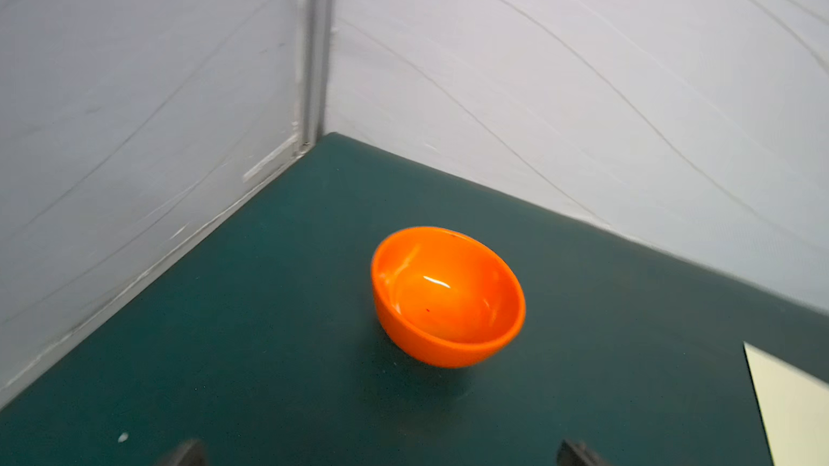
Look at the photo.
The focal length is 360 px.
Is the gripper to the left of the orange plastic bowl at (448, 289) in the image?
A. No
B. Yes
B. Yes
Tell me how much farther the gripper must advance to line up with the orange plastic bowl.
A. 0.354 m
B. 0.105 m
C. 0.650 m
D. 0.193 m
D. 0.193 m
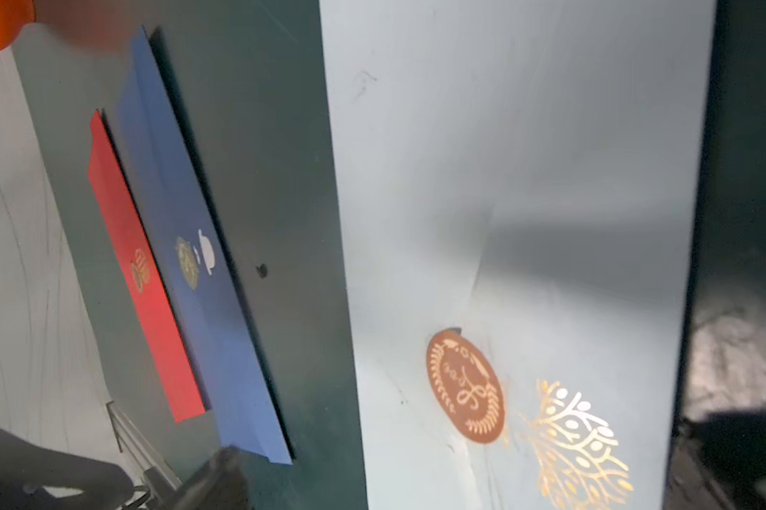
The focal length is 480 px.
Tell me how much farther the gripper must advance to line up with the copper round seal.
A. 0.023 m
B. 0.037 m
B. 0.037 m
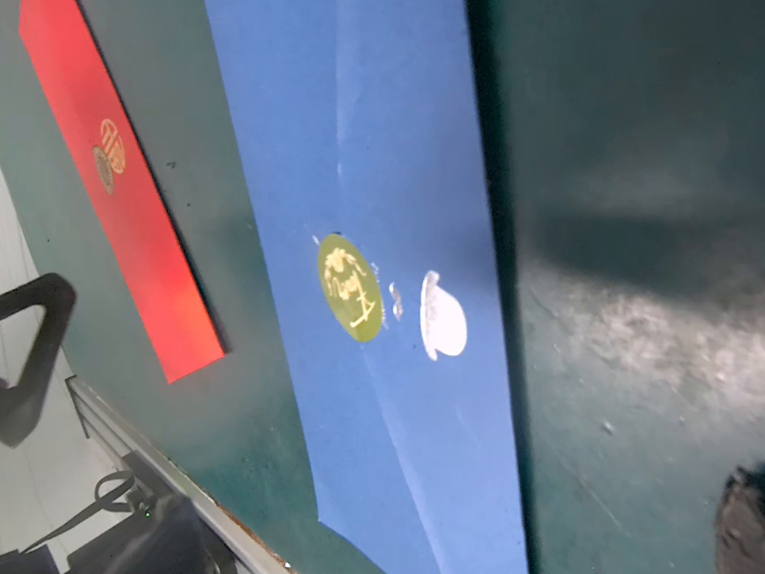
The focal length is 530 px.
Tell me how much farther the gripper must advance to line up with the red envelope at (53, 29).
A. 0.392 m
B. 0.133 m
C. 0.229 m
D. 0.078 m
C. 0.229 m
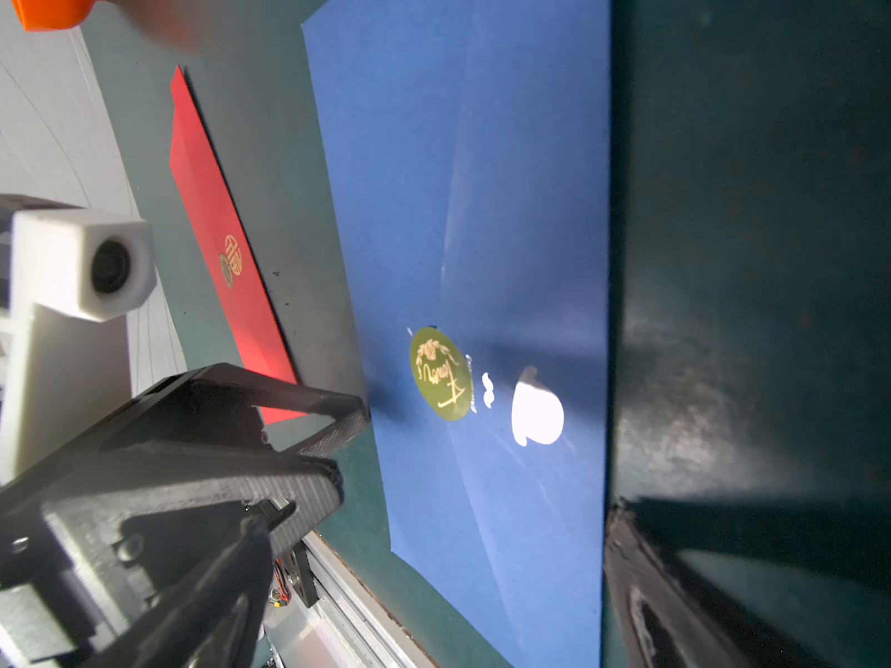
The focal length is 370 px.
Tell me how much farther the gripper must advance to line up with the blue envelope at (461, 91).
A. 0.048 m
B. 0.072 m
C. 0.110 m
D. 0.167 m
A. 0.048 m
